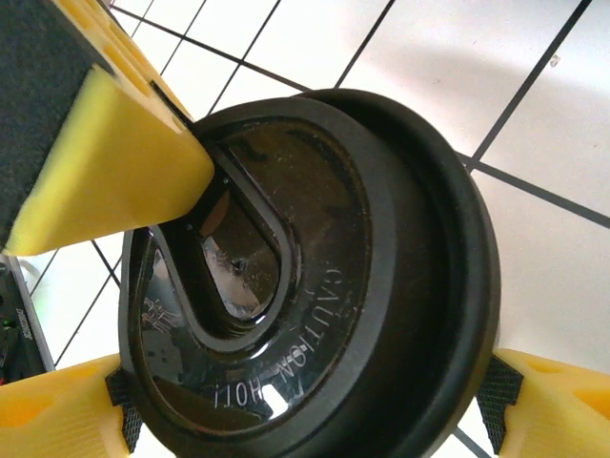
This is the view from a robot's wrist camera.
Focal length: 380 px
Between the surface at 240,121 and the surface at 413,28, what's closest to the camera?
surface at 240,121
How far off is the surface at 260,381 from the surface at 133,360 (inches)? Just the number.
1.4
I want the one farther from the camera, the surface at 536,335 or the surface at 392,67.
surface at 392,67
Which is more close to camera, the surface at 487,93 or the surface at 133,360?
surface at 133,360
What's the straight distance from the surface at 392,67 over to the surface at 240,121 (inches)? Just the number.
6.4
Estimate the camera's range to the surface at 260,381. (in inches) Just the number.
2.5
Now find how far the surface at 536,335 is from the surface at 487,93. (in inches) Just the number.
4.4
